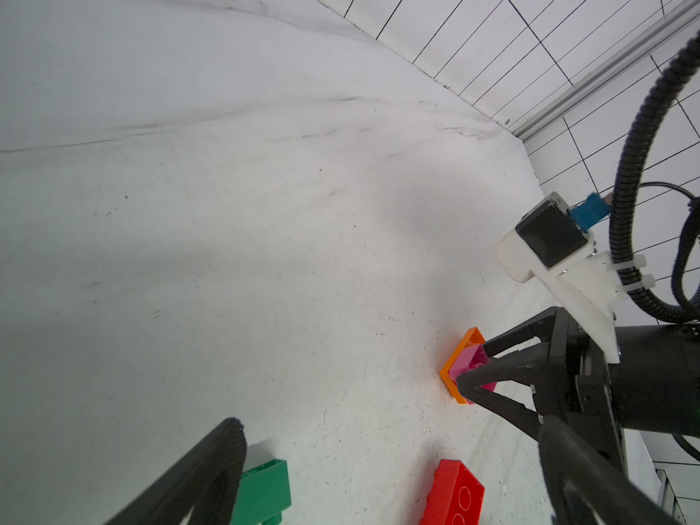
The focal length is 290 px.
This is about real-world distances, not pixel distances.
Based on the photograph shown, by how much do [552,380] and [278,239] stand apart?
0.623 ft

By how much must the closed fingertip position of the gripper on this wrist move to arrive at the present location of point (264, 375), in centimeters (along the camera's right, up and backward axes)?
(-6.0, -0.9, -8.1)

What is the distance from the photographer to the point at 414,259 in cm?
28.5

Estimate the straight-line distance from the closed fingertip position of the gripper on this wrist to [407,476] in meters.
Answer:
0.140

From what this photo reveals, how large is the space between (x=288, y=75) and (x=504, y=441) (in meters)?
0.378

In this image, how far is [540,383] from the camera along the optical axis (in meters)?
0.165

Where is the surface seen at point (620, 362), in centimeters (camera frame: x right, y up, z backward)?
(15.4, -5.4, -14.9)

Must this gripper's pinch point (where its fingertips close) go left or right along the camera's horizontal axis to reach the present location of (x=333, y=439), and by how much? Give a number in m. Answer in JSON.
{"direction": "left", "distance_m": 0.022}

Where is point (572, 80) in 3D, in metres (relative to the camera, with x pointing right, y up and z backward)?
(0.468, 0.359, -0.567)

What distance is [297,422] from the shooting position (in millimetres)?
175

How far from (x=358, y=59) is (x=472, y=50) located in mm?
250

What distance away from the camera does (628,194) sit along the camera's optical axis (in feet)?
0.422

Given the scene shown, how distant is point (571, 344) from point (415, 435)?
0.124m

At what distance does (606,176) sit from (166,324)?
2.519 ft

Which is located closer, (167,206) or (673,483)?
(167,206)

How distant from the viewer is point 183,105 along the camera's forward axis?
0.208 meters

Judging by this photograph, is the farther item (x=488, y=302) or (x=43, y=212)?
(x=488, y=302)

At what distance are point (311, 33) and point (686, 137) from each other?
66.1 centimetres

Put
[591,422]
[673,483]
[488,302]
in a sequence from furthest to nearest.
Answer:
[673,483], [488,302], [591,422]

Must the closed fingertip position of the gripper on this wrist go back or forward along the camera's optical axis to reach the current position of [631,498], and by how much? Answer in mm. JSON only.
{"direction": "back", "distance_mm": 38}

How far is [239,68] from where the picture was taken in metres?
0.246

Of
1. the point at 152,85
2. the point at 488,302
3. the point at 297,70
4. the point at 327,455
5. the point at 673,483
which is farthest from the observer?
the point at 673,483

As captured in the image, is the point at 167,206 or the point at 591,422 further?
the point at 167,206

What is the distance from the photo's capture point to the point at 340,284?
22.6 centimetres

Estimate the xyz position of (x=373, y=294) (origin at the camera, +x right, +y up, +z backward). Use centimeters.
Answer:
(2.1, -2.5, -24.0)

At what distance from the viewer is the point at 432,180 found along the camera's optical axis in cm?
35.8

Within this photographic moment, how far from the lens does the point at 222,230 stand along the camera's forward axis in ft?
0.629
